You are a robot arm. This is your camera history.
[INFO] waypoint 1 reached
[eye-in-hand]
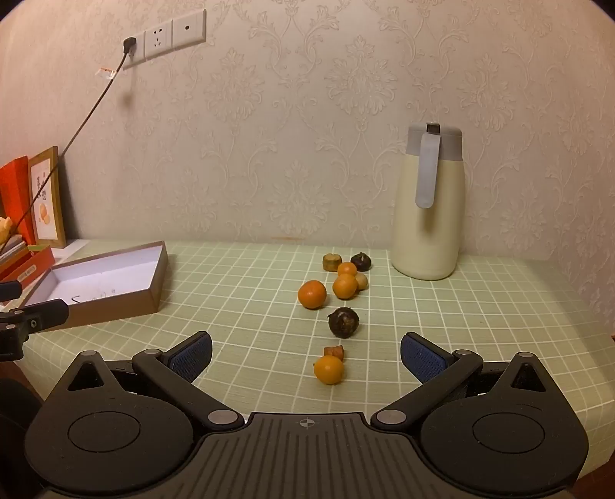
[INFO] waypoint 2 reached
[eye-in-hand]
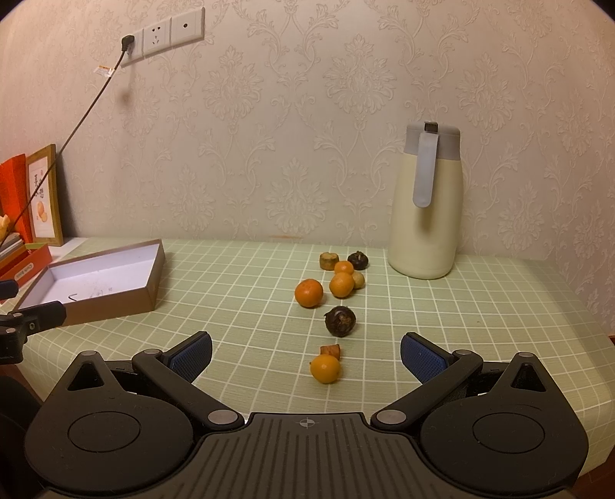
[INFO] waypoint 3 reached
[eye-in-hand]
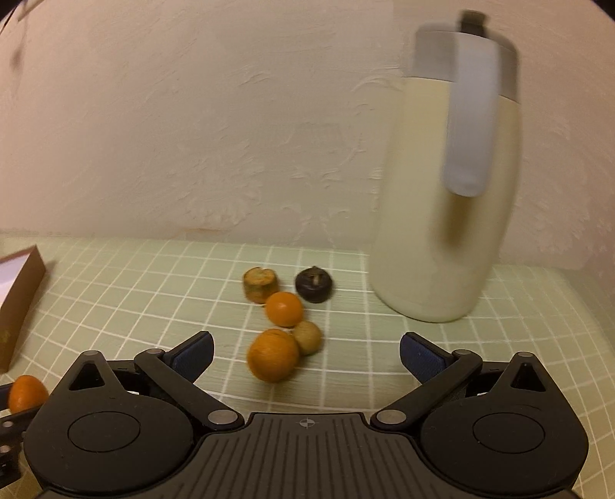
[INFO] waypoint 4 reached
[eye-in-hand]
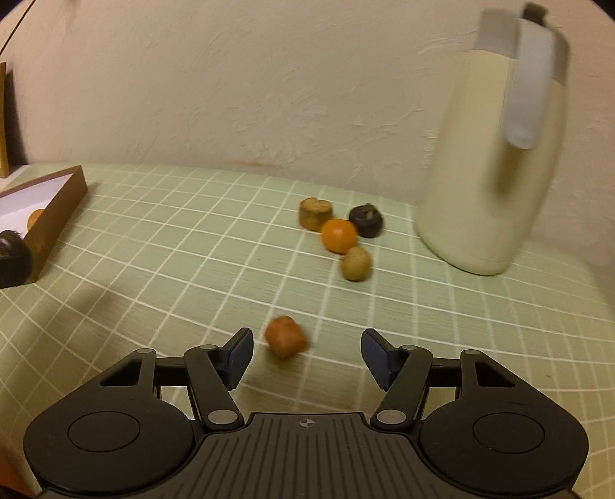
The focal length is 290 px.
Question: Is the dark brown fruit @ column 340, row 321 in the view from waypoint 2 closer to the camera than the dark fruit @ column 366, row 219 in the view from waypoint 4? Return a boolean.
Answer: false

